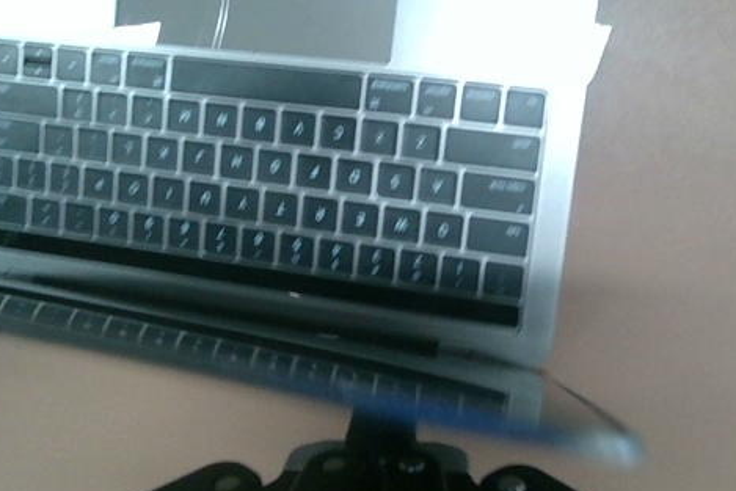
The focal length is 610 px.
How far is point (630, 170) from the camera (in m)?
0.258
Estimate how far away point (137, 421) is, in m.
0.301
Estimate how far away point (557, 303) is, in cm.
26.5
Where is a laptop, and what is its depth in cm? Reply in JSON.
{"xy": [273, 93], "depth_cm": 27.3}
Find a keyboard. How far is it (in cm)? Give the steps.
Position in the image: (363, 187)
Edges: (243, 283), (271, 64)
Span in the image = √((271 − 243)² + (283 − 64)²) = 221 px
Real span ≈ 10.1 cm
Depth = focal length × real span ÷ span in the image = 610 × 10.1 ÷ 221 = 27.9 cm
